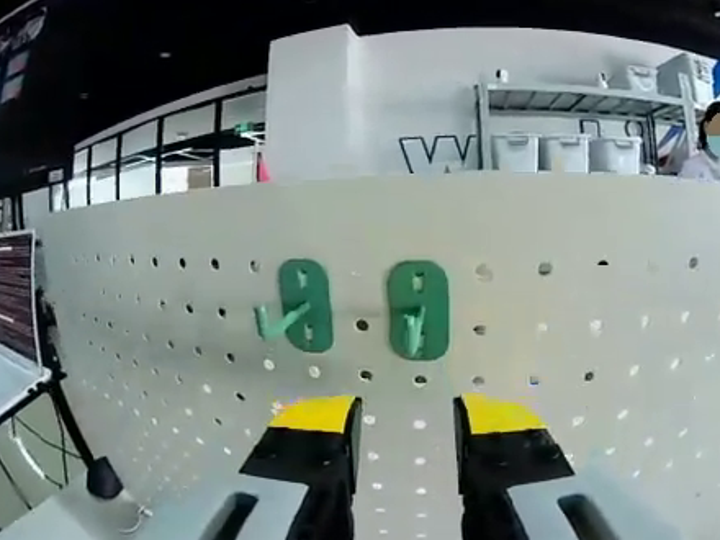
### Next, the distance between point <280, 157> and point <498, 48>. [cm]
193.6

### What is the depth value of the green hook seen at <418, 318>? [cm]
14.0

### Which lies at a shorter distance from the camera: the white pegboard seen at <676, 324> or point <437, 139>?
white pegboard seen at <676, 324>

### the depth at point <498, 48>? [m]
2.133

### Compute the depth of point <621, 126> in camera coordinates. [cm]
201.5

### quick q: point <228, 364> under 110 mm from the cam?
nope

